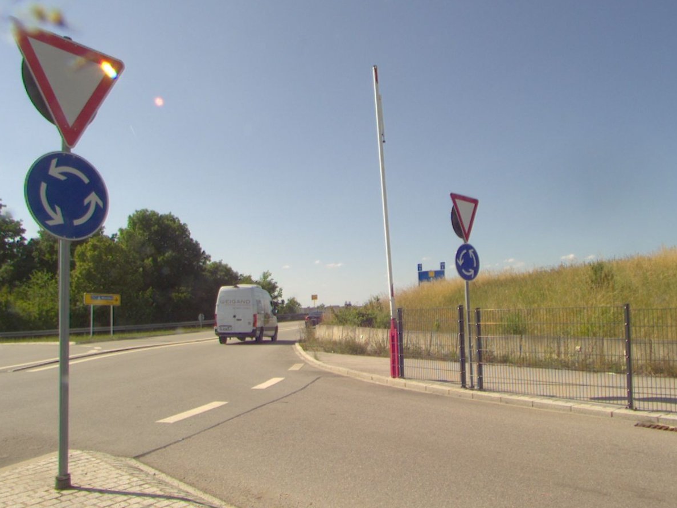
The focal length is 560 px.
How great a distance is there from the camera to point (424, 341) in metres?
16.1

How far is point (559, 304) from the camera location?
18472mm

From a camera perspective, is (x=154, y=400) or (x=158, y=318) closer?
(x=154, y=400)

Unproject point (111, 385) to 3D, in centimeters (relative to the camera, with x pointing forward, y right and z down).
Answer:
(1055, -429, 240)

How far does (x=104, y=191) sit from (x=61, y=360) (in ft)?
45.8

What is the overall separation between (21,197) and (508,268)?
917 inches

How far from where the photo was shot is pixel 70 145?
4018 millimetres

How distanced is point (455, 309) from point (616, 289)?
5715 millimetres

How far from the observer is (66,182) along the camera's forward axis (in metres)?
3.95

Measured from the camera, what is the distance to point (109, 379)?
1144cm

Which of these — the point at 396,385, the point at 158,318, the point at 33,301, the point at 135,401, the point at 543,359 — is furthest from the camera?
the point at 158,318

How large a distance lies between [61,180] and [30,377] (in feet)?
32.4

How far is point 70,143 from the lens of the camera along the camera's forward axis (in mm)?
4016

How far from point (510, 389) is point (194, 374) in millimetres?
6670

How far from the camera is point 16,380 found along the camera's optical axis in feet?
38.2

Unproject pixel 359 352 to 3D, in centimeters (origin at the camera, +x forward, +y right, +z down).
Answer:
(1715, 66, 293)

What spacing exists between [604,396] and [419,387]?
2.90 metres

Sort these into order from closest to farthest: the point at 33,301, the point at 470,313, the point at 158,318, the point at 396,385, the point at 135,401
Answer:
the point at 135,401 → the point at 396,385 → the point at 470,313 → the point at 33,301 → the point at 158,318

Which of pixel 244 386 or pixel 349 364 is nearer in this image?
pixel 244 386

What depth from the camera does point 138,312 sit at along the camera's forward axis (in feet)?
163

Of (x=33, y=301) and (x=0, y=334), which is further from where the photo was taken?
(x=33, y=301)

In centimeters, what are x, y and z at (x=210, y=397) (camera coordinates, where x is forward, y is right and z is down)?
(884, -205, 221)

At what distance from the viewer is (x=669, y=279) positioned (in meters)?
19.1
